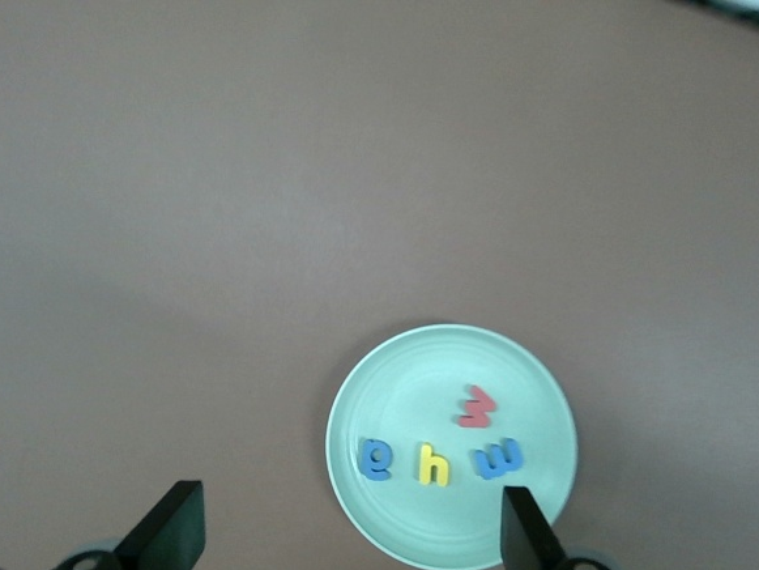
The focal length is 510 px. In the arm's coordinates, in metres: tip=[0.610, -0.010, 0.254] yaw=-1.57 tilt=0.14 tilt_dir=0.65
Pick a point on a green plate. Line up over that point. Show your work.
Green plate: at (408, 379)
Where the gripper would land: (400, 398)
Gap right in the picture: about 0.007 m
Gap up in the picture: about 0.016 m
Picture right, in the arm's axes = (cos(yaw), sin(yaw)) = (cos(-1.57), sin(-1.57)) = (0.001, -1.000)
Picture up, in the arm's axes = (-sin(yaw), cos(yaw)) = (1.000, 0.001)
Move = gap right * picture right + gap up * picture up = 0.007 * (0.001, -1.000) + 0.016 * (1.000, 0.001) = (0.016, -0.007) m
Target = tip + move = (0.610, -0.010) + (0.016, -0.007) = (0.626, -0.017) m
Length of the move = sqrt(0.016^2 + (-0.007)^2) = 0.017 m
Lined up before moving (within 0.02 m)? 0.017 < 0.02, so yes
